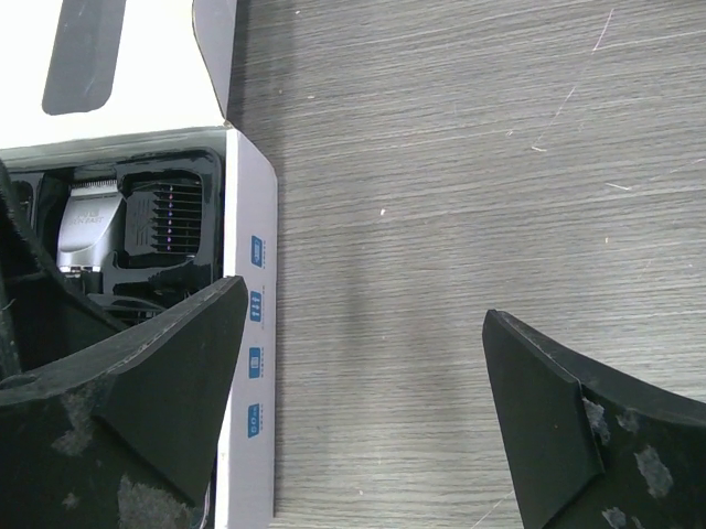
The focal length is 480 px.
1. Distance between the surface at (x=331, y=466) and the surface at (x=60, y=185) please
[centimetres] Round it.
23 centimeters
2. Depth to the surface at (x=396, y=386), please. [centimetres] Round it.
26 centimeters
3. Camera-to-surface at (x=439, y=466) range in centimetres? Round it.
25 centimeters
